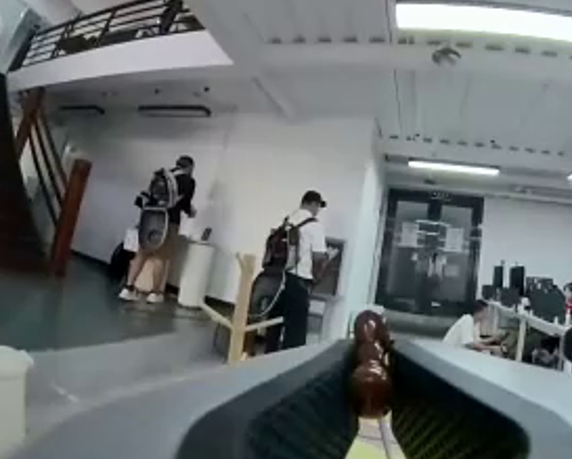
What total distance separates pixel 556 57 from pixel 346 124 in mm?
2525

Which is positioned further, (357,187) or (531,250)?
(531,250)

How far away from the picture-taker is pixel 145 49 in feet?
11.796

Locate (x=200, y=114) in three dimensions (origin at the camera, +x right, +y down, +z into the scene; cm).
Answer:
(-119.4, -150.5, 415.4)

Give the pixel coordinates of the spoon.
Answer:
(388, 451)

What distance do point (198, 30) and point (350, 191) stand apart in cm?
259.9

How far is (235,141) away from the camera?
4.422 m

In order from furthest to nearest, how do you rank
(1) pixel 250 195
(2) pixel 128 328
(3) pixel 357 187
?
(1) pixel 250 195 → (3) pixel 357 187 → (2) pixel 128 328

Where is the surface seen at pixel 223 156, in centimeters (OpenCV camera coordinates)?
(-90.3, -101.0, 446.6)

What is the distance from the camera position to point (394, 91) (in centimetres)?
313.6

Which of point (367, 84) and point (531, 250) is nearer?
point (367, 84)

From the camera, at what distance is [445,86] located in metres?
2.766

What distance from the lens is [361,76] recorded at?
9.941 ft

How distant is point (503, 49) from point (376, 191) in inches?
109.05

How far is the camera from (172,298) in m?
4.130

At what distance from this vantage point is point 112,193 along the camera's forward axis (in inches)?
204.72

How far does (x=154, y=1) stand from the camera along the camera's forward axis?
407.5 centimetres

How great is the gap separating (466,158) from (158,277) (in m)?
4.495
